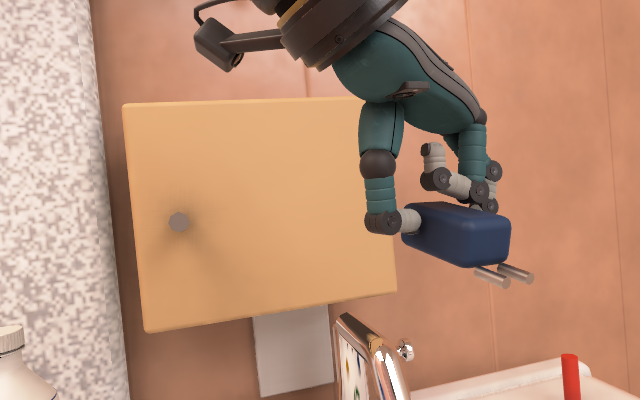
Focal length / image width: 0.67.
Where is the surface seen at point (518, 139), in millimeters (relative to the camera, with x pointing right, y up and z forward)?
(362, 110, 785)

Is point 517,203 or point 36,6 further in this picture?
point 517,203

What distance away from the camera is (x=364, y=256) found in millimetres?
527

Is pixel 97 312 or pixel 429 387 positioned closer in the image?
pixel 97 312

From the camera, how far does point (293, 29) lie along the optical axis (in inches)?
7.36

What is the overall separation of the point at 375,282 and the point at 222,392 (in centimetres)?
30.7

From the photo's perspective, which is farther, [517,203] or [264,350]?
[517,203]

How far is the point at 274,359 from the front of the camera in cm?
66.0

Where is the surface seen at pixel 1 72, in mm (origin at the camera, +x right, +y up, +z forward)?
(-368, 147, 498)

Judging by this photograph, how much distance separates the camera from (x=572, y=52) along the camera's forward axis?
2.681 feet

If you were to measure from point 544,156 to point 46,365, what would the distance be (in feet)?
2.763

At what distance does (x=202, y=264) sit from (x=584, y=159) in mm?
740

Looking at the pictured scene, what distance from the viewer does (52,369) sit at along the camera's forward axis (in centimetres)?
51.2

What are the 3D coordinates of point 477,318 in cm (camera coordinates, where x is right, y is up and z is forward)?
(27.9, -21.0, 76.3)

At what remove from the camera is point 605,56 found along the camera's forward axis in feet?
2.749

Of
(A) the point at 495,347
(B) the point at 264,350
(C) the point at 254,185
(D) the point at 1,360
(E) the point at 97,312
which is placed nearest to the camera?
(D) the point at 1,360

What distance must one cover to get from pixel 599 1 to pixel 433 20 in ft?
1.204

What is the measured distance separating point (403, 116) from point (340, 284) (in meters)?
0.325

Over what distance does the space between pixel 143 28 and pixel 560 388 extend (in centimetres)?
79.5

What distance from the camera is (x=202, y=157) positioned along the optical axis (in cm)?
47.7

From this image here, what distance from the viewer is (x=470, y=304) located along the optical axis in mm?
759

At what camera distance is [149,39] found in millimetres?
619

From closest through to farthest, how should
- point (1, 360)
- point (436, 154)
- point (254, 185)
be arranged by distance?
point (436, 154), point (1, 360), point (254, 185)
